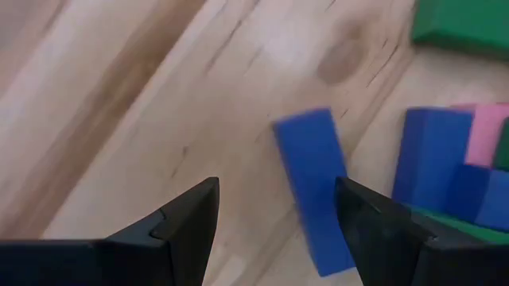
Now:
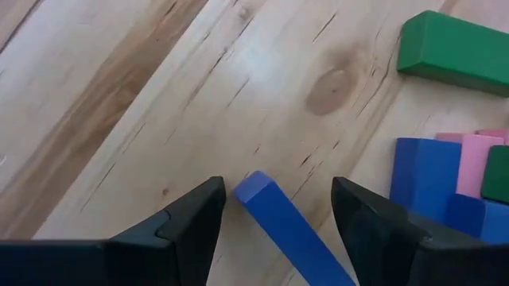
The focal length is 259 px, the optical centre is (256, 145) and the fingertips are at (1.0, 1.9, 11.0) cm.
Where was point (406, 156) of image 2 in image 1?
[416, 126]
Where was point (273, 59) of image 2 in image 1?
[286, 30]
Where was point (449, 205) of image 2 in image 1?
[457, 174]
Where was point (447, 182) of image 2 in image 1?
[456, 151]
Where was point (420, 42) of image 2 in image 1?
[433, 10]
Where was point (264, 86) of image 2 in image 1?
[277, 57]
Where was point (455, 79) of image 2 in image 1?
[472, 48]
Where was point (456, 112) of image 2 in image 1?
[473, 83]
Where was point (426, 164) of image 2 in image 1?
[435, 132]
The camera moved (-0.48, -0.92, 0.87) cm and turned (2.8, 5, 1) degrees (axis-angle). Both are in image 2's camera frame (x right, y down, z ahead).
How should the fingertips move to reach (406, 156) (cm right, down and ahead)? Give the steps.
Same point in image 1: (416, 126)
Lens distortion: small
Corrected for the turn = (416, 126) rotated by (-2.8, -5, -1) degrees = (386, 137)
Parallax in x = 386 − 406 = -20 px
Pixels from centre = 386 − 256 = 130 px
Depth = (focal length × move right − pixels from centre × move ahead) / parallax = (259 × (-0.48) − 130 × 0.87) / (-20) = (-124.32 − 113.1) / (-20) = -237.42 / (-20) = 11.9 cm
Right of the camera = (x − centre x) × depth / focal length = (406 − 256) × 11.9 / 259 = 6.9 cm
Down from the camera = (y − centre y) × depth / focal length = (156 − 145) × 11.9 / 259 = 0.5 cm
Offset = (right, down, depth) − fingertips = (6.9, 0.5, 11.9) − (1.0, 1.9, 11.0) = (5.9, -1.4, 0.9) cm
Would closing now pinch that exact spot? no
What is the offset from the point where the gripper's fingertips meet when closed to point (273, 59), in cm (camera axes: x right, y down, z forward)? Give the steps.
Same point in image 1: (286, 30)
Lens distortion: small
Corrected for the turn = (286, 30) rotated by (-2.8, -5, -1) degrees = (261, 45)
Parallax in y = 45 − 59 = -14 px
Pixels from centre = 45 − 145 = -100 px
Depth = (focal length × move down − pixels from centre × move ahead) / parallax = (259 × (-0.92) − (-100) × 0.87) / (-14) = (-238.28 − (-87)) / (-14) = -151.28 / (-14) = 10.8 cm
Right of the camera = (x − centre x) × depth / focal length = (273 − 256) × 10.8 / 259 = 0.7 cm
Down from the camera = (y − centre y) × depth / focal length = (59 − 145) × 10.8 / 259 = -3.6 cm
Offset = (right, down, depth) − fingertips = (0.7, -3.6, 10.8) − (1.0, 1.9, 11.0) = (-0.3, -5.5, -0.2) cm
Would closing now pinch that exact spot? no
